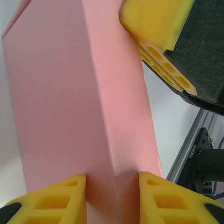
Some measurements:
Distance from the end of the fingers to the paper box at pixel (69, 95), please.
1.9 inches

